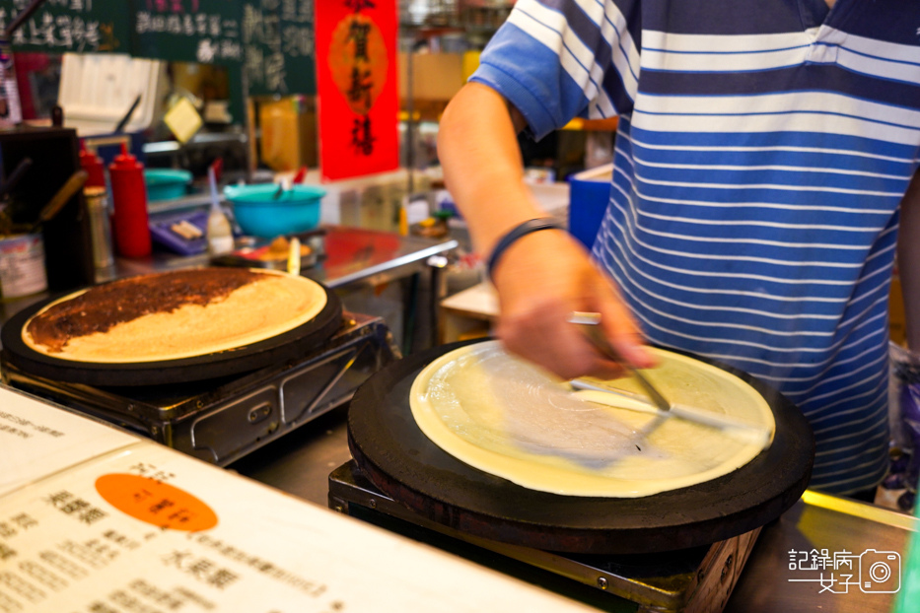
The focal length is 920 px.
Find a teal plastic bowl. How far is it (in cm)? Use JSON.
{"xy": [274, 209], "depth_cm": 196.5}
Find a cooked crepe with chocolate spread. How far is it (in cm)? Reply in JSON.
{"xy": [174, 315], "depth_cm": 109.0}
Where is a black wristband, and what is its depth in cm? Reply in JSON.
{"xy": [518, 235], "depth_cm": 78.4}
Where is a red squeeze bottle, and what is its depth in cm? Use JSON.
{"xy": [129, 206], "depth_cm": 184.3}
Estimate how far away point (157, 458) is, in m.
0.650
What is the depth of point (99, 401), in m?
0.937
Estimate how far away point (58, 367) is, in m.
0.928
